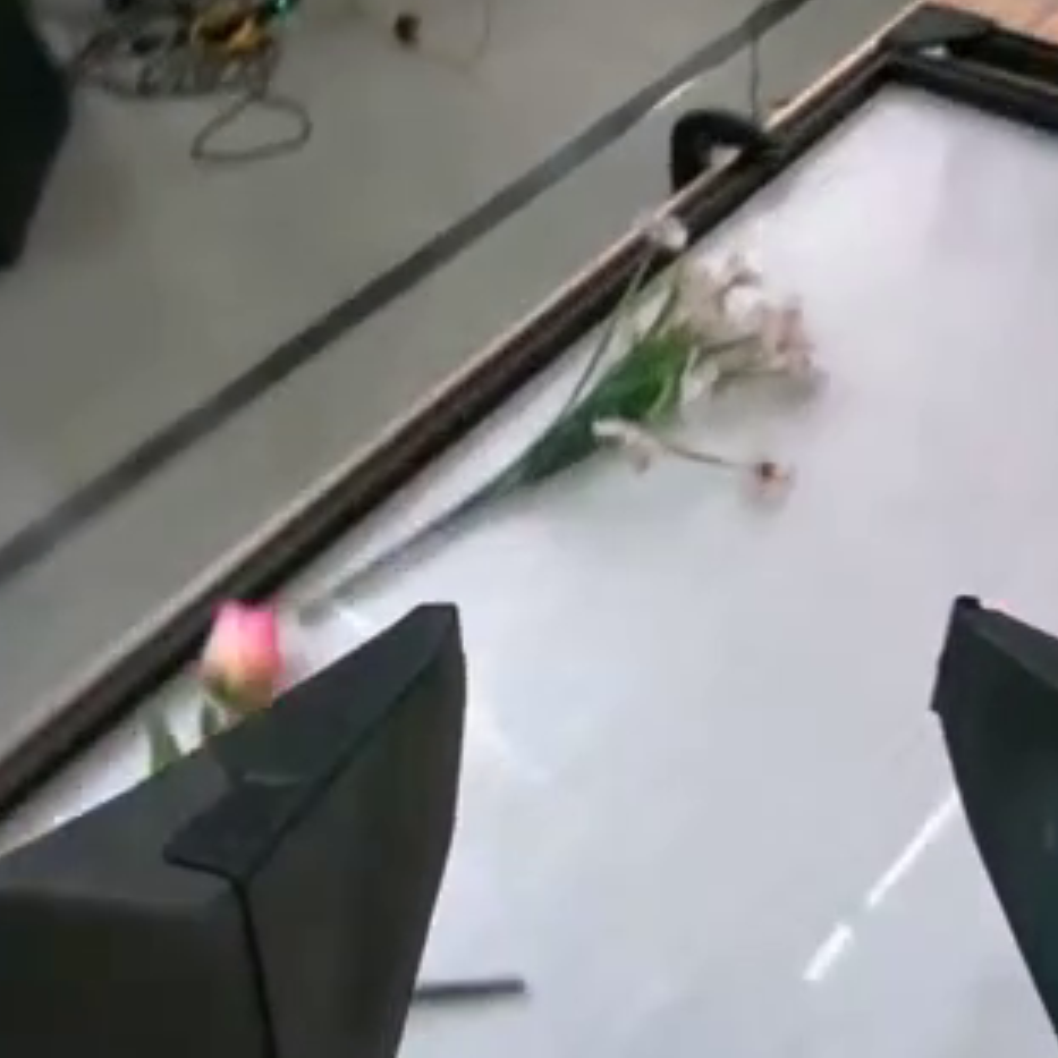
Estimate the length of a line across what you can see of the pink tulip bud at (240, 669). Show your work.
Actual span ≈ 4.6 cm
Opposite edges: (228, 706), (260, 609)
Span in the image = sqrt((260 - 228)^2 + (706 - 609)^2) = 102 px
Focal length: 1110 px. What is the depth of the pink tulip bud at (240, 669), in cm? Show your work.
Distance from the camera = focal length * actual span / span in the image = 1110 * 4.6 / 102 = 50.1 cm
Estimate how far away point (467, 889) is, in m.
0.454
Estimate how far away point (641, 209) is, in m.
2.113
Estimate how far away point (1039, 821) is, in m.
0.086
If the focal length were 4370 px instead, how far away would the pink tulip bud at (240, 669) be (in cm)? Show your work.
Distance from the camera = focal length * actual span / span in the image = 4370 * 4.6 / 102 = 197.1 cm
